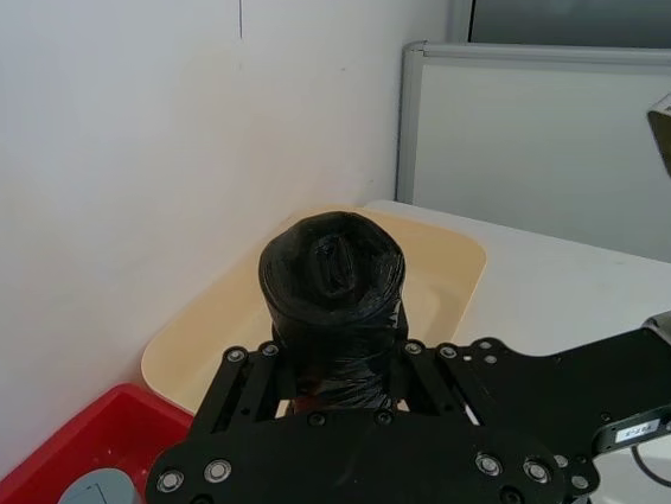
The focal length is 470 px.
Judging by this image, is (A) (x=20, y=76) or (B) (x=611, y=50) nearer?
(A) (x=20, y=76)

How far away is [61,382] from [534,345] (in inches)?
19.59

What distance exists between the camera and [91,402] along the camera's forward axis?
38.6 centimetres

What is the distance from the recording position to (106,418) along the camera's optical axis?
377 millimetres

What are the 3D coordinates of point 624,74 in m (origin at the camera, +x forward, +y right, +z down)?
(0.752, 0.457, -0.282)

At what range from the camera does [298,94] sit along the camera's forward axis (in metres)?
0.571

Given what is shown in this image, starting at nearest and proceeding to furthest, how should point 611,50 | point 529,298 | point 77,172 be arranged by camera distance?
point 77,172
point 529,298
point 611,50

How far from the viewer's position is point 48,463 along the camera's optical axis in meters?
0.336

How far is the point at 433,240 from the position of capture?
615 millimetres

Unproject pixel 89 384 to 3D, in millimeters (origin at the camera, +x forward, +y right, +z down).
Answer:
(382, -207, 112)

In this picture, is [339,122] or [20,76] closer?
[20,76]

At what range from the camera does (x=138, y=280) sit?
40.7 centimetres

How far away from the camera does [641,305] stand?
0.629m

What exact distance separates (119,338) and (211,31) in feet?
0.932

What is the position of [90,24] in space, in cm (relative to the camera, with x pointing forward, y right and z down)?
(31.3, -16.5, -15.4)

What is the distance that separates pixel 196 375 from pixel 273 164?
25.8cm

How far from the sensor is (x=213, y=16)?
41.5 centimetres

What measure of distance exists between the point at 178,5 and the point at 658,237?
870 mm

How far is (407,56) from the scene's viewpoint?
847 mm

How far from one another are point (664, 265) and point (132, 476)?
77.6cm

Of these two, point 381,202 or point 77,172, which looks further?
point 381,202

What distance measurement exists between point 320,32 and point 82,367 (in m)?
0.462

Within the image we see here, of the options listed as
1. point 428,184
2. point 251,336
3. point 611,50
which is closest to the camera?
point 251,336
